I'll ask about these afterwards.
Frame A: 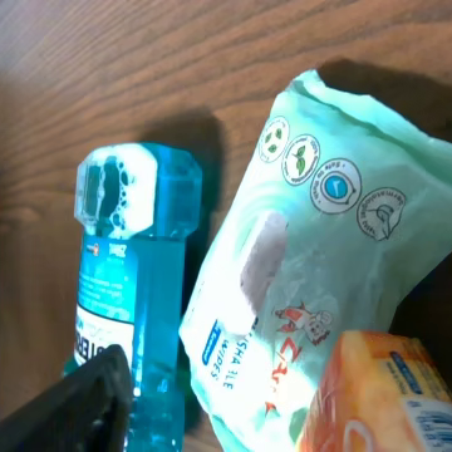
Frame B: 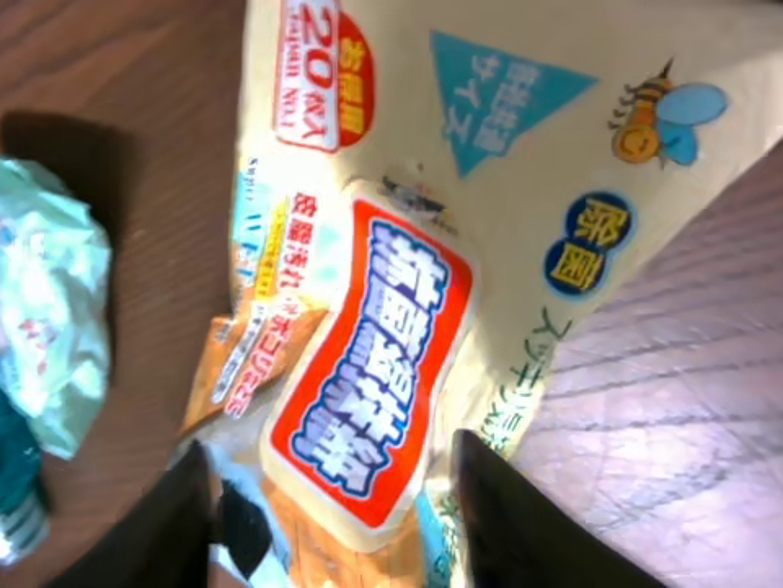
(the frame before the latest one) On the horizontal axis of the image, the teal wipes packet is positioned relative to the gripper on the right.
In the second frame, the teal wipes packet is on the left.
